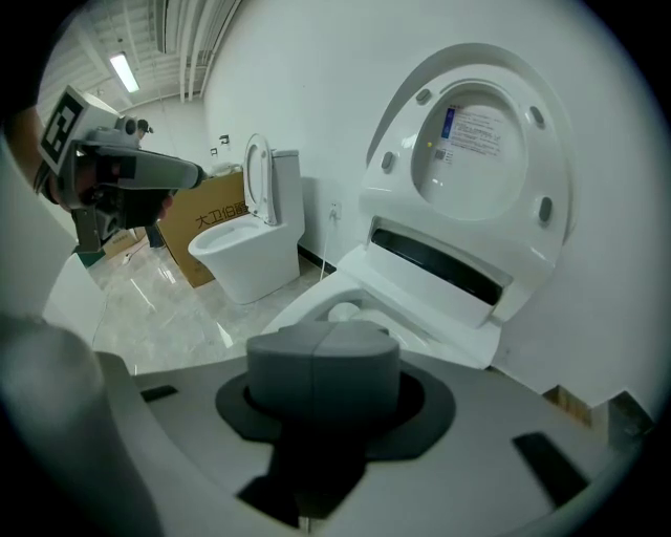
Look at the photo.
[request] What is the distance between the camera and the toilet located at (419, 303) in inches? Just the number.
[reply] 11.8
[request] When you look at this photo, can you tell me which of the two, pixel (333, 254) or pixel (377, 203), is positioned farther away from the camera that took it?
[reply] pixel (333, 254)
[request] How long would a straight line from the toilet located at (419, 303) to pixel (413, 149) be in inches? Just the number.
[reply] 12.2
[request] quick check: pixel (240, 242) or pixel (405, 145) closer to cam?
[reply] pixel (405, 145)
[request] At what distance from the camera does pixel (413, 149) appear in inches? Just the number.
[reply] 9.8
[request] closest to cam between pixel (375, 197) and pixel (351, 157)?
[reply] pixel (375, 197)
[request] Not the pixel distance, the real one: how far is pixel (351, 157) from pixel (377, 203) in inches? Just the number.
[reply] 14.3
